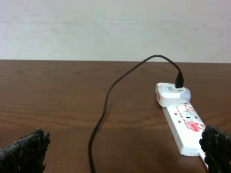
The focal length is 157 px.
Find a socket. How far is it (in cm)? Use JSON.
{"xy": [186, 126], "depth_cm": 29.4}
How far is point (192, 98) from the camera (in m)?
0.416
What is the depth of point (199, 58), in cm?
62.7
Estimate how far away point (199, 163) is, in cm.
25.6
